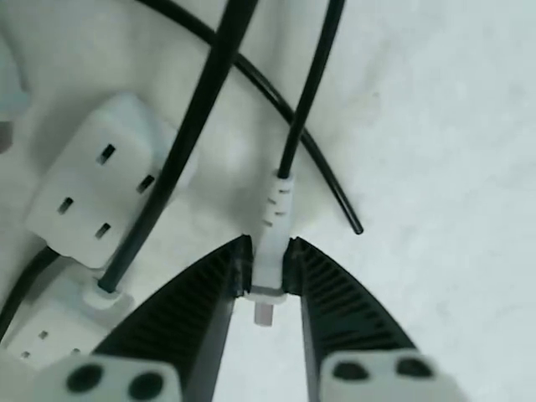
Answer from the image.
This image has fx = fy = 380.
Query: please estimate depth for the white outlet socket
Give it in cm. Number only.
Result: 10.7
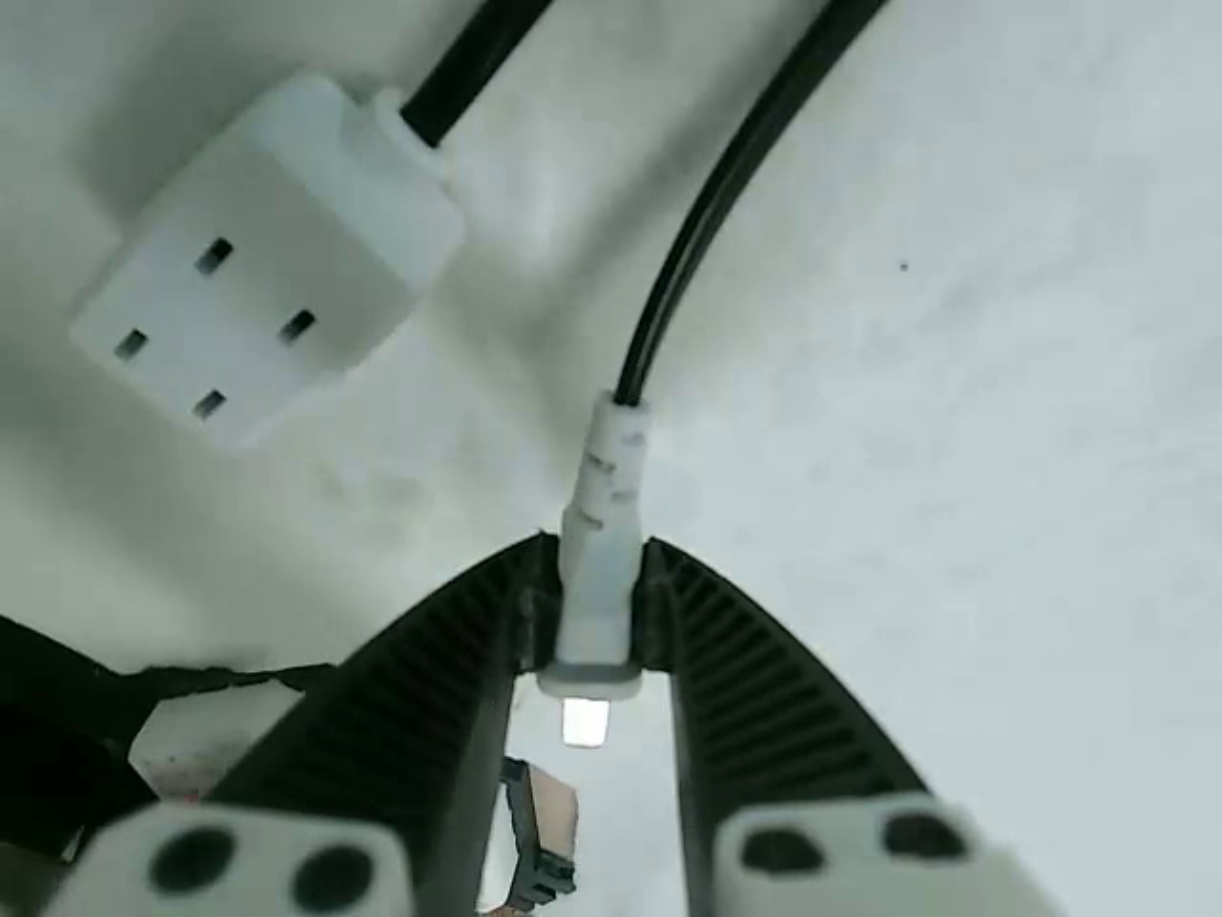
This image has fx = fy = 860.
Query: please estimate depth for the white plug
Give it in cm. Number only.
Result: 11.6
